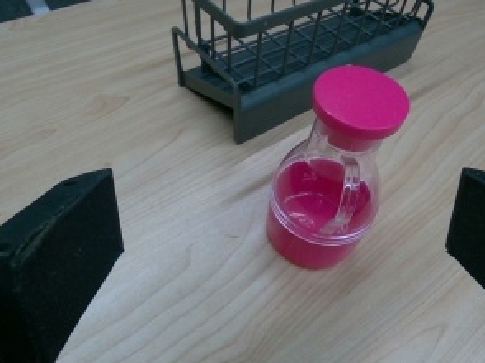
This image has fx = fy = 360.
Cutting the print down the middle and keeping only the left piece, would you still have most of the pink bottle at (x=324, y=192)?
1) yes
2) no
2) no
Would shoving the round pink lid leftward bring it closer to the middle of the picture?
1) no
2) yes
2) yes
Pushing the pink bottle at (x=324, y=192) from its left side in the image, would it travel toward the edge or the middle of the photo?
1) the edge
2) the middle
1) the edge
